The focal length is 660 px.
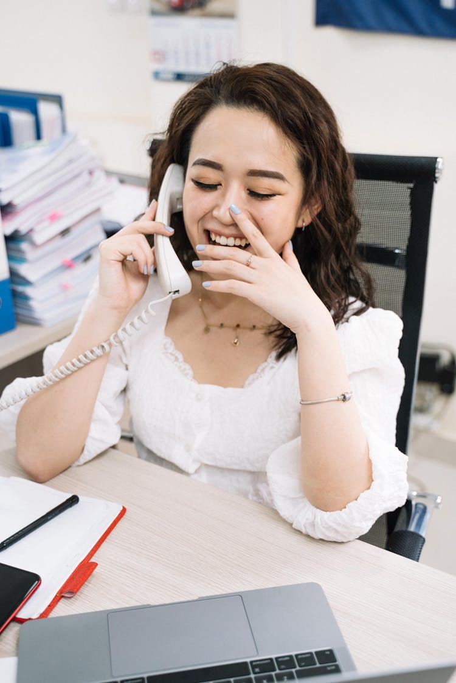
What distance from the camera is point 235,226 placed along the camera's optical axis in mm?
1053

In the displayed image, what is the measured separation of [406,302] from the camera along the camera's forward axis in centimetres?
119

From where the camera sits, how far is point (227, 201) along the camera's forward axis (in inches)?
40.7

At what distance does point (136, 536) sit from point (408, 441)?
60cm

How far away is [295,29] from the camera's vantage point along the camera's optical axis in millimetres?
2281

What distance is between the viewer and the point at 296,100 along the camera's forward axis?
1.05 meters

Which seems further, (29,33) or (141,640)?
(29,33)

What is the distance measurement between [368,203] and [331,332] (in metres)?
0.36

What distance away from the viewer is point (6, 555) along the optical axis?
844mm

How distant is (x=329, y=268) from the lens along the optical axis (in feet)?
3.87

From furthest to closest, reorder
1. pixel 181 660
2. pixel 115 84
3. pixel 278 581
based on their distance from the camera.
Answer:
pixel 115 84 > pixel 278 581 > pixel 181 660

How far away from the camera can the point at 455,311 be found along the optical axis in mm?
2277

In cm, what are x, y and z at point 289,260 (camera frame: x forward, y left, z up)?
(105, -10, 13)

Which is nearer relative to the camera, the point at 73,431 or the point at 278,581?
the point at 278,581

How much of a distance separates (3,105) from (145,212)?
33.7 inches

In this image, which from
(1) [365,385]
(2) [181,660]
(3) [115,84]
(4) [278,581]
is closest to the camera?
(2) [181,660]

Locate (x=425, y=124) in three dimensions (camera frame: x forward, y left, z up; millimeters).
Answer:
(2141, -646, 711)

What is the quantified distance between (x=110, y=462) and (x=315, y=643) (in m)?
0.47

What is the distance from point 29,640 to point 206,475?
477 mm

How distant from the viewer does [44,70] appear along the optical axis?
3.25 meters

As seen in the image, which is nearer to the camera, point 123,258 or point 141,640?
point 141,640

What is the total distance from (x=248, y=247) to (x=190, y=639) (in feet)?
2.02

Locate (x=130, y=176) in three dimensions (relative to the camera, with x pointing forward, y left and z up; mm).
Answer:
(1916, 285, 483)
